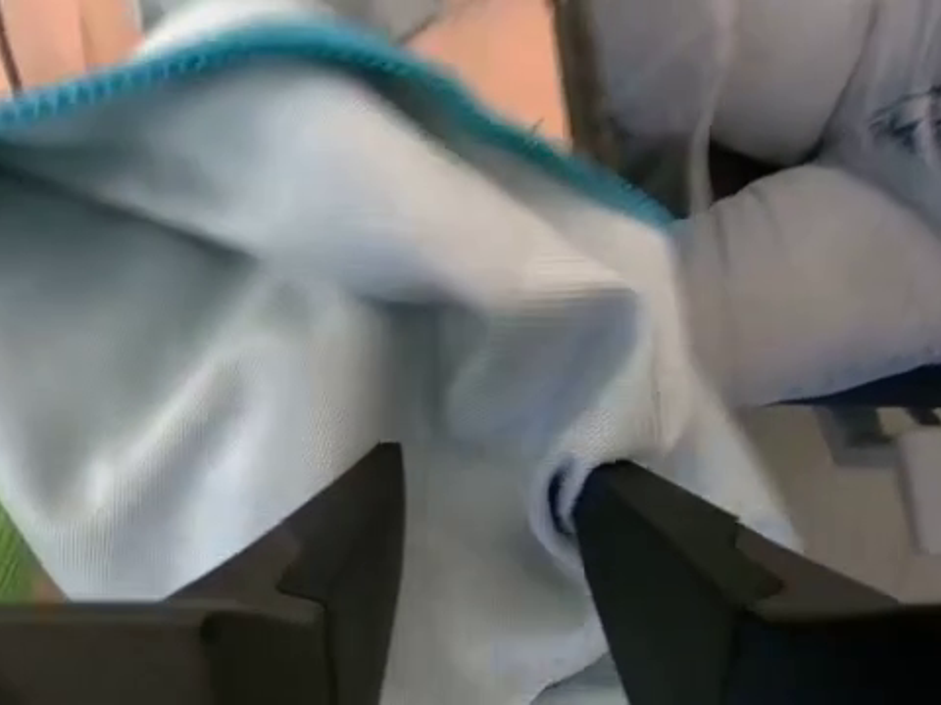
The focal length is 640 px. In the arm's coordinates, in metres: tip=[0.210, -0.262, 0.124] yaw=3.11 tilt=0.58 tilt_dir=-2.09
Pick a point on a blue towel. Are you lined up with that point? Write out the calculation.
Blue towel: pixel (485, 519)
Spot straight below the gripper: (491, 469)
Offset right in the image ≈ -0.001 m
Offset up in the image ≈ -0.009 m
Image right, in the arm's axes = (cos(yaw), sin(yaw)) = (cos(3.11), sin(3.11)) = (-1.000, 0.032)
Image up, in the arm's axes = (-sin(yaw), cos(yaw)) = (-0.032, -1.000)
Move = offset right × image right + offset up × image up = -0.001 × (-1.000, 0.032) + (-0.009) × (-0.032, -1.000) = (0.001, 0.009) m
Goal = tip + move = (0.210, -0.262) + (0.001, 0.009) = (0.211, -0.253) m
Distance to move = √(0.001² + 0.009²) = 0.009 m
Lined up (within 0.02 m)? 0.009 < 0.02, so yes
